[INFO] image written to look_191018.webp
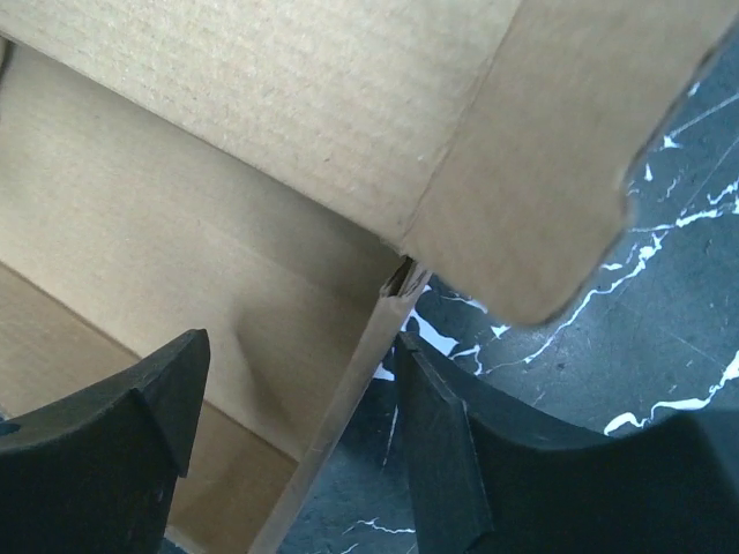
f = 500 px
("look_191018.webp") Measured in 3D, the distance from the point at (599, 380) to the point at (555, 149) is 11.0 centimeters.
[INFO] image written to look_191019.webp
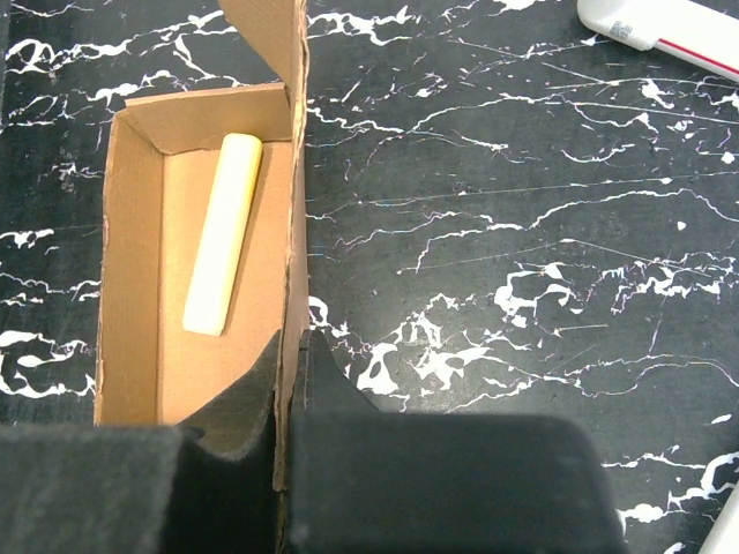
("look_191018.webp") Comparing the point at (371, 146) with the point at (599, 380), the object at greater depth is the point at (599, 380).
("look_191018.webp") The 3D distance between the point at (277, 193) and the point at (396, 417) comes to 8.8 centimeters.
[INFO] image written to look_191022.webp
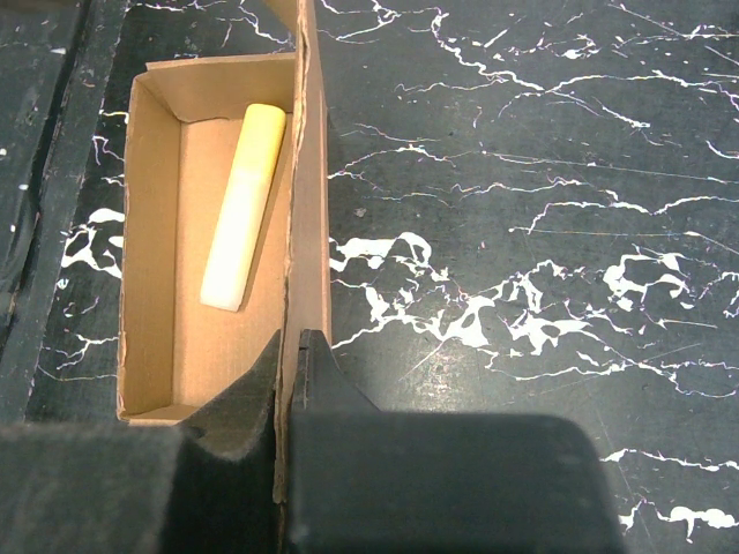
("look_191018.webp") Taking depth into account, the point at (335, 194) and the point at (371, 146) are 1.1 centimeters apart.
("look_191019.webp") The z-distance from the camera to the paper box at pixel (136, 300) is 25.6 centimeters.
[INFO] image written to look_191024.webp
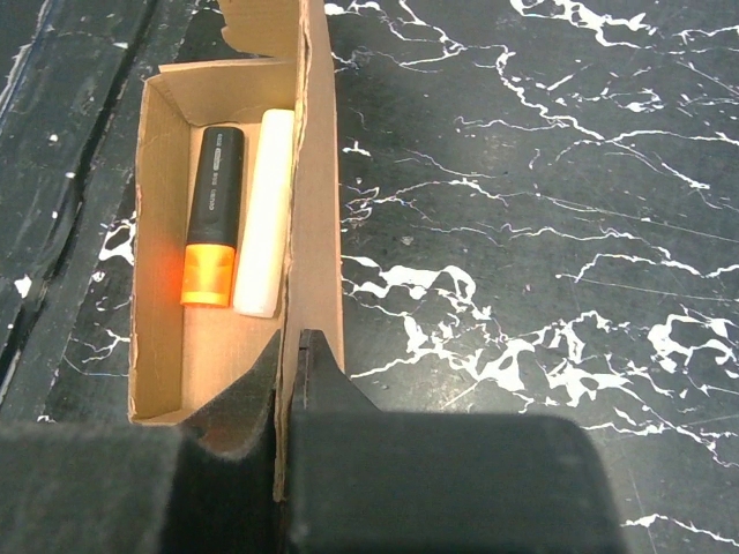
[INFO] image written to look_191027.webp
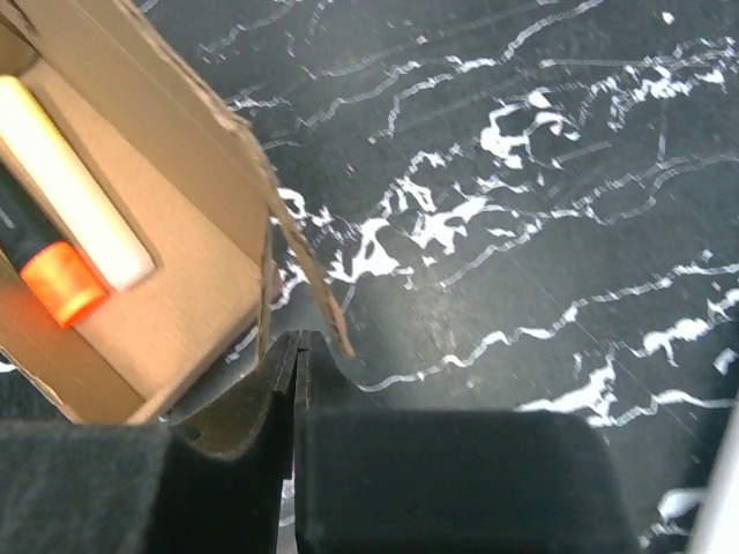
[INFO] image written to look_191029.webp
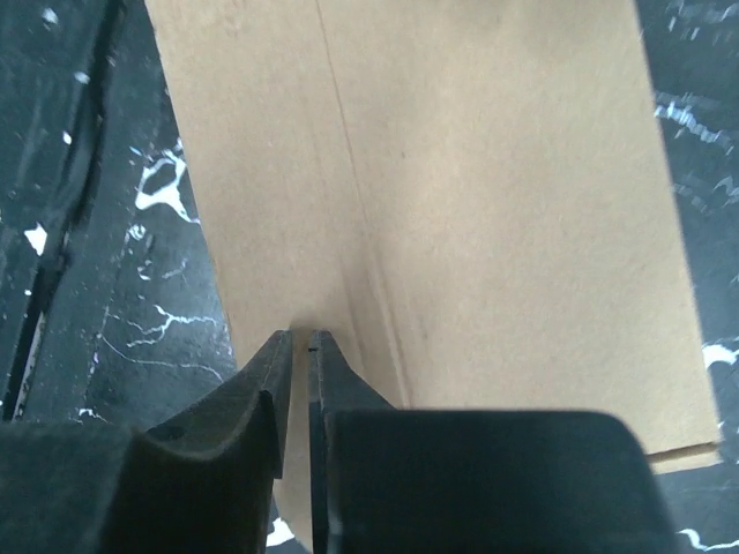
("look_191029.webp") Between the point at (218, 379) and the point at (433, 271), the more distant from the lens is the point at (218, 379).
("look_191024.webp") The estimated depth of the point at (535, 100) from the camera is 30.6 centimeters.
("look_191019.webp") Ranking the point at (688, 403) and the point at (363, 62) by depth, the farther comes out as the point at (363, 62).
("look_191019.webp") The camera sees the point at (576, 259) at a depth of 28.7 centimeters.
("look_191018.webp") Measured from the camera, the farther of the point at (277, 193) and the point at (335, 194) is the point at (277, 193).
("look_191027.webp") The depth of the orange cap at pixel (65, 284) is 22.5 centimeters.
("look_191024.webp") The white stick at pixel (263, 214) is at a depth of 25.6 centimeters.
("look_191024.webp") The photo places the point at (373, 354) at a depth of 27.1 centimeters.
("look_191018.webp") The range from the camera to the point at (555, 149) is 8.4 centimeters.
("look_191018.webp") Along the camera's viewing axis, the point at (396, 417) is 17.7 centimeters out.
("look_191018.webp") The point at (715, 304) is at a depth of 16.3 centimeters.
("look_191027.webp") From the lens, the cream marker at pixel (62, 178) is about 23.1 centimeters away.
